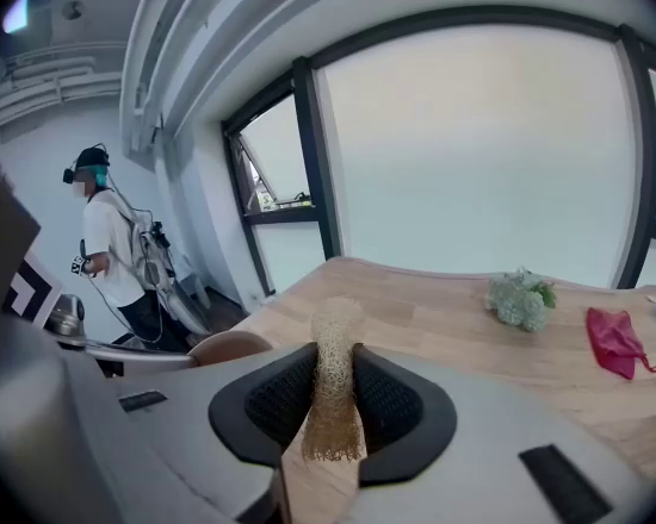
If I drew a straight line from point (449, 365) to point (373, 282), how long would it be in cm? 30
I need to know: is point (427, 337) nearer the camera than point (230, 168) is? yes
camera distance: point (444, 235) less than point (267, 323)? no
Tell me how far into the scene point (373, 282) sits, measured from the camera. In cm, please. 51
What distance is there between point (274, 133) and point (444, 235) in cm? 129
